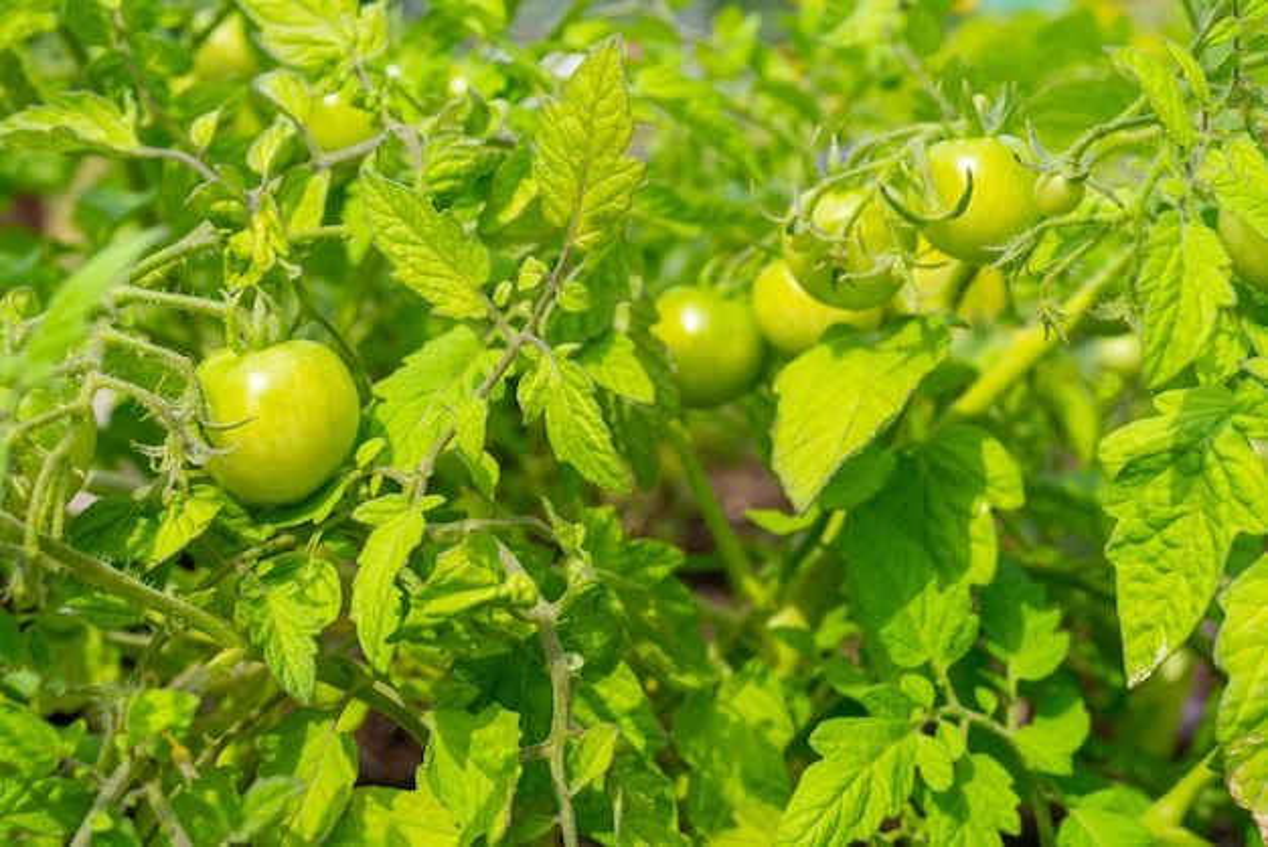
Guess the length of the green leaf near <588, 148>. In m, please.
0.060
Not the length, the width: how wide is the tomato stem near <716, 517> (m)?
0.008
I want to know how far the green leaf near <588, 148> is from the camera. In m, please.
0.589
What width must the gripper clear to close on the green leaf near <588, 148> (m)?
0.032
Would a 0.1 m slot accommodate the large green tomato near <278, 420> widthwise? (yes/no)
Yes.
Looking at the picture, what's the actual width of the plant stem near <1027, 349> (m)?
0.013
